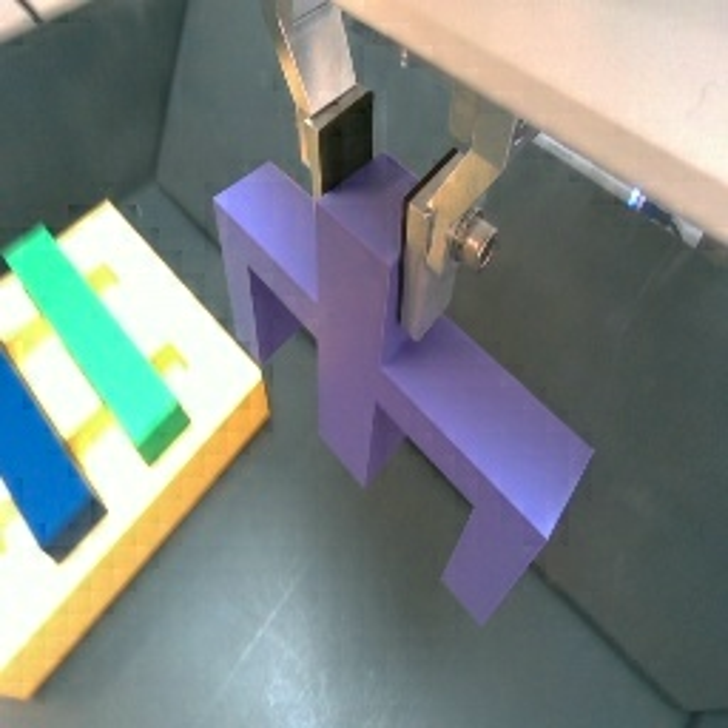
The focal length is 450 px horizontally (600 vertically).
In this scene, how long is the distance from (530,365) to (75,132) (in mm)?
484

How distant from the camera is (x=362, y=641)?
12.99 inches

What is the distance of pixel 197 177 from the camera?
497 mm

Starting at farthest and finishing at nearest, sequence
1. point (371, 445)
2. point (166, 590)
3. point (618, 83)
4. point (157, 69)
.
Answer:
1. point (157, 69)
2. point (166, 590)
3. point (371, 445)
4. point (618, 83)

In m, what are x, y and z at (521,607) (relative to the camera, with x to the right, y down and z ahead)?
(0.129, 0.143, 0.344)

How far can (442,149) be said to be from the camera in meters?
0.360

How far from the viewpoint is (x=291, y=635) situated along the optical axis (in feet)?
1.082

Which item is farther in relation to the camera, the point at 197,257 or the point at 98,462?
the point at 197,257

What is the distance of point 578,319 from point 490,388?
8.25 inches

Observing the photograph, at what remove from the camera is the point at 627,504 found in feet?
1.040

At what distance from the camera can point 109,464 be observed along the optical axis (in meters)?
0.326

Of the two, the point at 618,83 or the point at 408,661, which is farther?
the point at 408,661

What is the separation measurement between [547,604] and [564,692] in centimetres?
4.6

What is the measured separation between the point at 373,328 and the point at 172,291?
307mm

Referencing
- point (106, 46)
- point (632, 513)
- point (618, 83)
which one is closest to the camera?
point (618, 83)

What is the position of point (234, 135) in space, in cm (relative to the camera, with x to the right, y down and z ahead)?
(-12.8, -18.1, 46.7)

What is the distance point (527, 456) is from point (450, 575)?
0.063 m

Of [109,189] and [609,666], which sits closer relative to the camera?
[609,666]

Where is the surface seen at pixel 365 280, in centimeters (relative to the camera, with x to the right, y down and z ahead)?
(0.3, -1.9, 13.7)

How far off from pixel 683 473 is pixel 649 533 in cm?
3.9

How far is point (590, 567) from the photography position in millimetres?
331

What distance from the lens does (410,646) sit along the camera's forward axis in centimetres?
32.9

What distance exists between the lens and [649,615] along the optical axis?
31.5 cm
